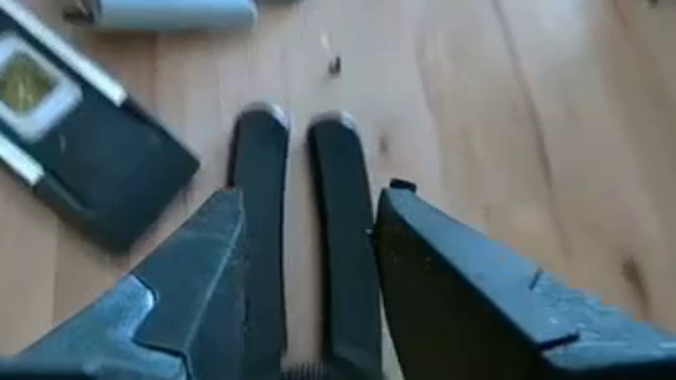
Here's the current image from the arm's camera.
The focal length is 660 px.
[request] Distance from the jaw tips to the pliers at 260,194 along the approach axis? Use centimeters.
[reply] 8.9
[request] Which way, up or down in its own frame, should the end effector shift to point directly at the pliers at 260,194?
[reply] down
